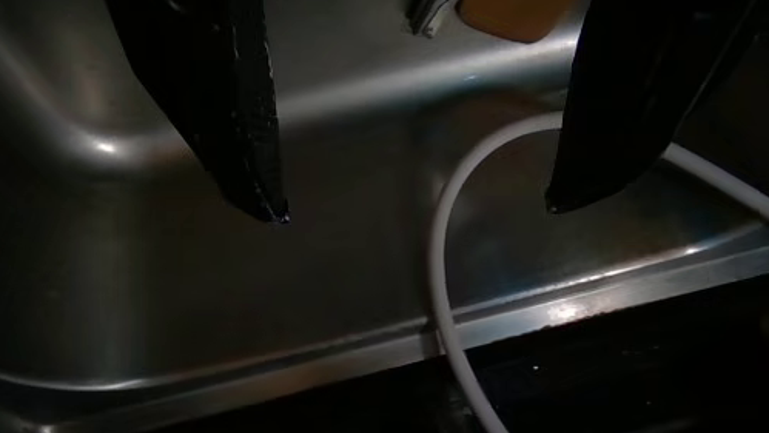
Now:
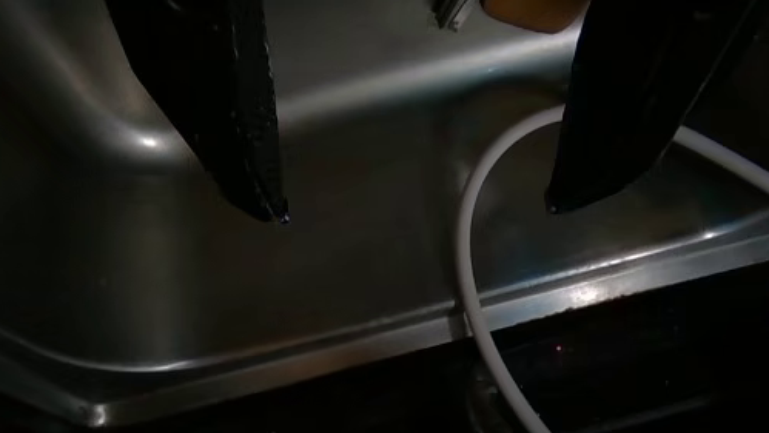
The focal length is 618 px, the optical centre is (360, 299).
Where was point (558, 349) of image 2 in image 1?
[535, 368]
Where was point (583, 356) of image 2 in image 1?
[561, 376]
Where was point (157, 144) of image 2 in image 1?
[116, 149]
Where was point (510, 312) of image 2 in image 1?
[485, 329]
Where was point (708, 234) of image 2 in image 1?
[689, 250]
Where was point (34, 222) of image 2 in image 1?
out of view
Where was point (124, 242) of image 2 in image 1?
[76, 252]
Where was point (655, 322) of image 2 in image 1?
[635, 341]
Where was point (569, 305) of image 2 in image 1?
[546, 323]
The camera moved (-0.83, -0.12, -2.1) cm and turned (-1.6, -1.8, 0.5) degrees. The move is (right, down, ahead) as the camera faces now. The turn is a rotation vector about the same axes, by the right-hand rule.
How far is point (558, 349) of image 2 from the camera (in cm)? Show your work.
In image 1: (535, 368)
Lens distortion: small
Corrected for the turn = (535, 368) rotated by (1.6, 1.8, -0.5) degrees = (556, 350)
Parallax in x = 556 - 558 = -2 px, too small to triangulate
Depth: about 44.9 cm
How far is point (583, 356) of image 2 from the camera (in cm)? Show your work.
In image 1: (561, 376)
Lens distortion: small
Corrected for the turn = (561, 376) rotated by (1.6, 1.8, -0.5) degrees = (583, 357)
Parallax in y = 357 - 356 = 1 px, too small to triangulate
Depth: about 46.4 cm
